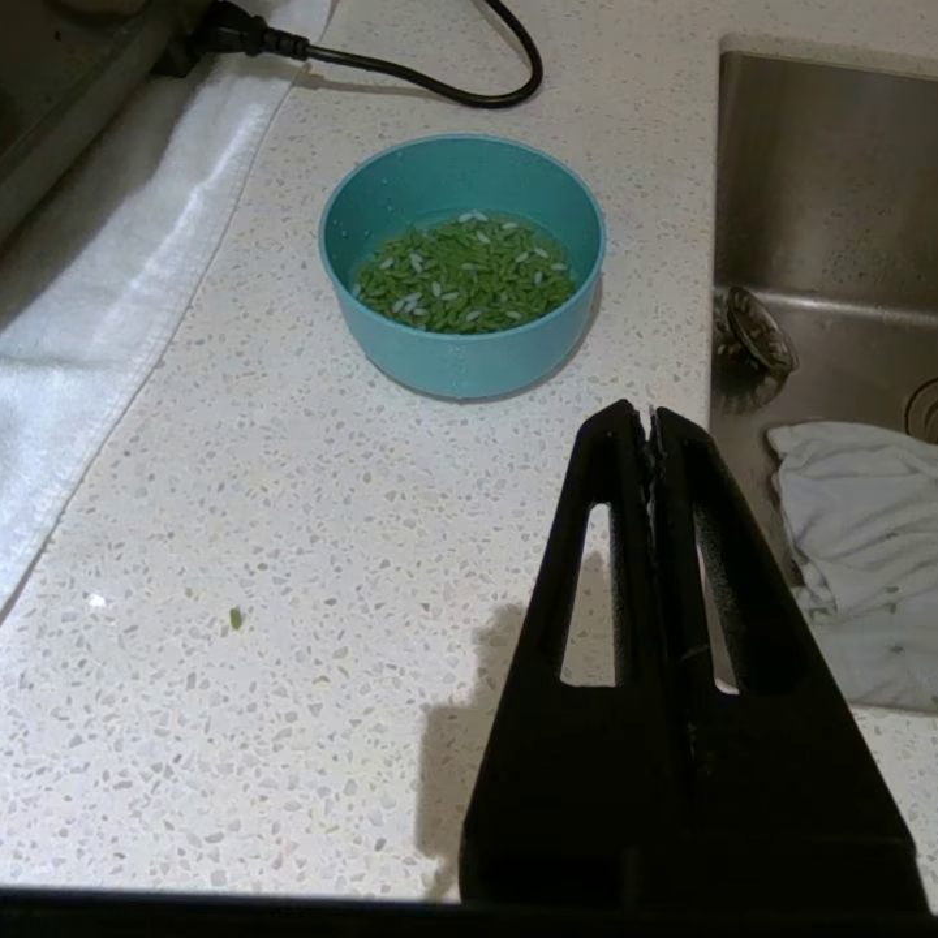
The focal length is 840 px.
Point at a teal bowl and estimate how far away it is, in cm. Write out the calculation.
Location: (442, 177)
Edge pixels: (462, 134), (462, 399)
Size in the image = 399 − 134 = 265 px
Actual size ≈ 10.6 cm
Depth = focal length × actual size / size in the image = 840 × 10.6 / 265 = 33.6 cm
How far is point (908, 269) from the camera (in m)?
0.568
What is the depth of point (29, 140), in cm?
29.8
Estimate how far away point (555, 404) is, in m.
0.344
